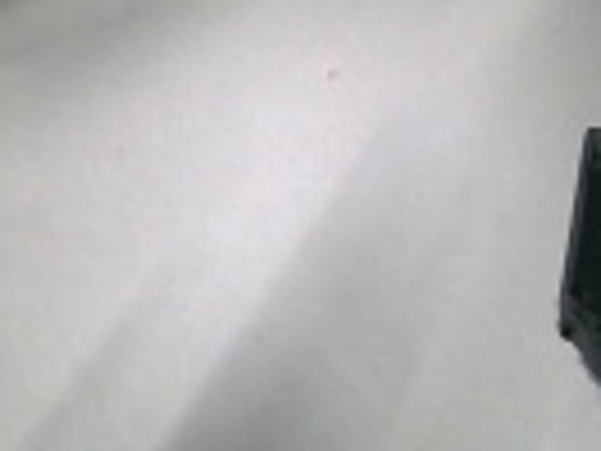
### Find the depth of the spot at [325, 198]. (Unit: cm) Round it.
16 centimetres

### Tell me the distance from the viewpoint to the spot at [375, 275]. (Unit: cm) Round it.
16 centimetres

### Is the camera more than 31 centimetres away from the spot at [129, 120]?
no

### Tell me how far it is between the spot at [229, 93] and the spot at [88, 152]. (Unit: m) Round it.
0.03 metres

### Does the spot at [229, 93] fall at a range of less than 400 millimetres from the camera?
yes

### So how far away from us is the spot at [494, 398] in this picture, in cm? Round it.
15 centimetres

